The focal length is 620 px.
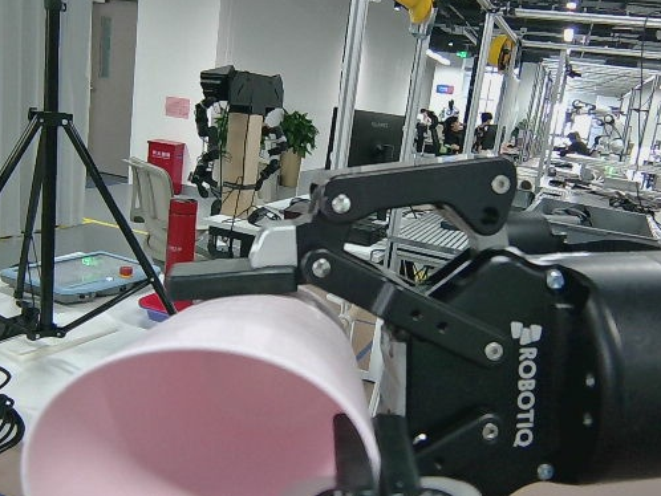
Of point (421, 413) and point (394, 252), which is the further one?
point (394, 252)

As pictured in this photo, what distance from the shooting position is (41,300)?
3.461 ft

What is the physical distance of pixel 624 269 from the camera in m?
0.190

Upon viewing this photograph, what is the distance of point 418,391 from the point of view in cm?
18.8

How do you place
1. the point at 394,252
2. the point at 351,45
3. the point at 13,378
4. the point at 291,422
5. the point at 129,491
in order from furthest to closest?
the point at 394,252 > the point at 351,45 > the point at 13,378 > the point at 291,422 > the point at 129,491

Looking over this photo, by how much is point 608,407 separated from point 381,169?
9.3 centimetres

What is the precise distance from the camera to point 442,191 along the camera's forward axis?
18.2 cm

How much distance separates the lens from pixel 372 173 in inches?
7.00

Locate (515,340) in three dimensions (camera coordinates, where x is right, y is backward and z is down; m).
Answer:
(0.057, -0.189, 0.028)

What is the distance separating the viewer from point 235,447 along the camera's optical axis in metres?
0.204

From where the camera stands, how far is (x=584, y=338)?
0.182 metres

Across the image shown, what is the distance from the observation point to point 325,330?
0.577ft

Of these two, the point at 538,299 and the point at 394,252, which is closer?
the point at 538,299

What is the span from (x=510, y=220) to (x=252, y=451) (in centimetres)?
14.6

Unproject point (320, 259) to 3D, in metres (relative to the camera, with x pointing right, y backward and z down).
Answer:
(-0.003, -0.177, 0.003)

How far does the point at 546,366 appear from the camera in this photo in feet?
0.627

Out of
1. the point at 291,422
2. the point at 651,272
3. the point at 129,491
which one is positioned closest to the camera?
the point at 129,491

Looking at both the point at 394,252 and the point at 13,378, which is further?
the point at 394,252

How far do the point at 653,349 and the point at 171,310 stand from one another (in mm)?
941

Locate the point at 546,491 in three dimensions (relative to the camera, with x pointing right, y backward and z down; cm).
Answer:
(25.6, -73.7, 28.9)

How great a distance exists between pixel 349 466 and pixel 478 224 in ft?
0.285

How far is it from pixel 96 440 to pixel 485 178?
13.1 centimetres

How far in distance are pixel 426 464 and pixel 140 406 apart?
87 mm
